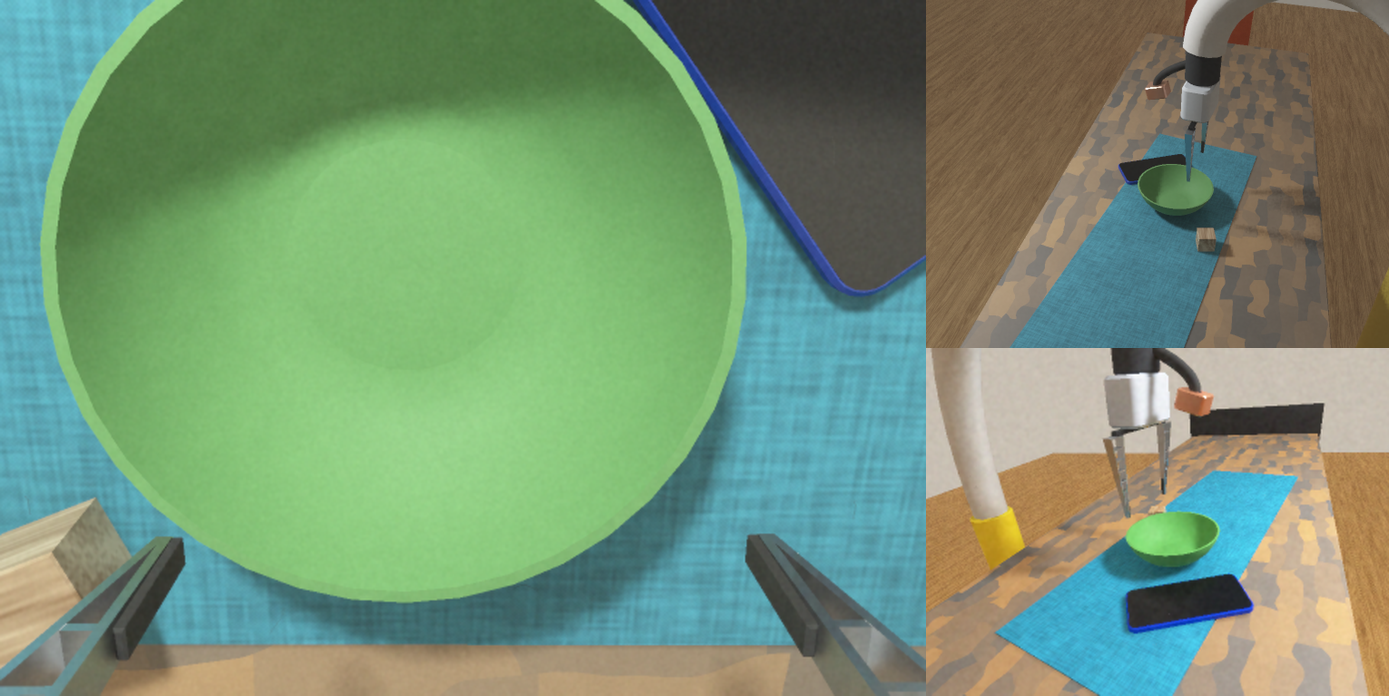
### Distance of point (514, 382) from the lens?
22.5 cm

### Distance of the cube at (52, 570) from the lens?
21.4 cm

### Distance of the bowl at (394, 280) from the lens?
22.0 cm

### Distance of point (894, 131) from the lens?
20.6 cm

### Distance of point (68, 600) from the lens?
21.7 cm

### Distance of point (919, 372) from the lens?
23.5 cm

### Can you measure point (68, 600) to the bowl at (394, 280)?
11.5 cm

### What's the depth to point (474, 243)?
21.7 cm

